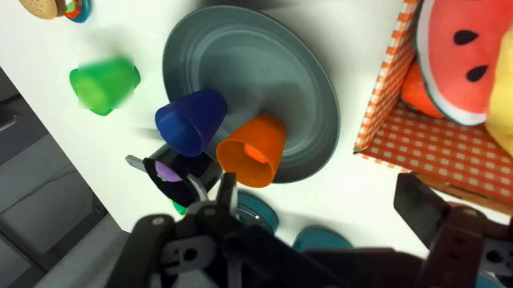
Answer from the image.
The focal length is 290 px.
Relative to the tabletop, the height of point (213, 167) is 3.9 cm.
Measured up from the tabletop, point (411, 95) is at 5.0 cm.
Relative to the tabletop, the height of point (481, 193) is 9.8 cm.
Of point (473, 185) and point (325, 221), point (325, 221) is lower.
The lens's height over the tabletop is 30.7 cm.
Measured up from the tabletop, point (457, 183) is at 9.6 cm.
